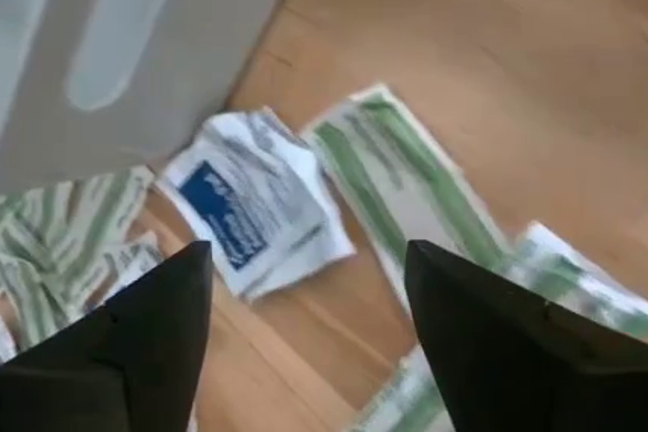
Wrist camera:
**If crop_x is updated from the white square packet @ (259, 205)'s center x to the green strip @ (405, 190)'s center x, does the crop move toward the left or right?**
right

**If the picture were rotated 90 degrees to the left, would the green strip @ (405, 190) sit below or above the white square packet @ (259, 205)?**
above

